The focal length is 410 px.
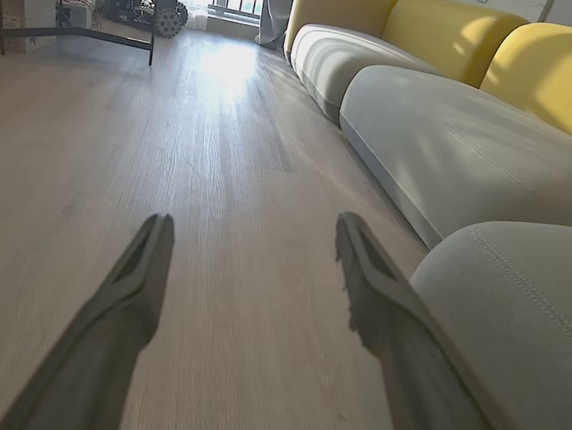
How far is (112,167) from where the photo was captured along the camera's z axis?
1164mm

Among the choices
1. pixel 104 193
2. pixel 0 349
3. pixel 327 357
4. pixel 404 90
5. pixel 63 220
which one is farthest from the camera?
pixel 404 90

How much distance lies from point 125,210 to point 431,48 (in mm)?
1843

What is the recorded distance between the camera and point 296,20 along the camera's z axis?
2.73 metres

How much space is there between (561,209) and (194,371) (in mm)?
770

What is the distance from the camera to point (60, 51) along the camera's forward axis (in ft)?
6.52

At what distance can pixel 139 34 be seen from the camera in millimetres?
2731

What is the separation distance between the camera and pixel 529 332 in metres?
0.50

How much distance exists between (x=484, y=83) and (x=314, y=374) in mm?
1551

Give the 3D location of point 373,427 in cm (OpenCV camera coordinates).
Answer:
(13.7, 33.6, 68.9)

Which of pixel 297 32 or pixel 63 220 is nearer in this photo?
pixel 63 220

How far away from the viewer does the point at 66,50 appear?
2.03m

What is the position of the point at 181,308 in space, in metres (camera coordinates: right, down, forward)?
(-0.200, 0.177, 0.795)

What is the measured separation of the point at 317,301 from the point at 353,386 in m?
0.20

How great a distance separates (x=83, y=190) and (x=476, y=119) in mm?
1090

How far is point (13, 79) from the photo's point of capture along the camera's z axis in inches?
60.48

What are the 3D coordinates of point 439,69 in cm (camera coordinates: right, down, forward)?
(76.6, -72.7, 203.9)

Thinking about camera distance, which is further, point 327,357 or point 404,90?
point 404,90

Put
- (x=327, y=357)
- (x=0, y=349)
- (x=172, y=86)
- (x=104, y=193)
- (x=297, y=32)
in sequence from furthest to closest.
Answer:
(x=297, y=32), (x=172, y=86), (x=104, y=193), (x=327, y=357), (x=0, y=349)

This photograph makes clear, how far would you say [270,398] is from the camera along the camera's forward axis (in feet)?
2.26

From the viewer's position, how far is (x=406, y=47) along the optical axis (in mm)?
2396

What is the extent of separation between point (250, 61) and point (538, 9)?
1.66m
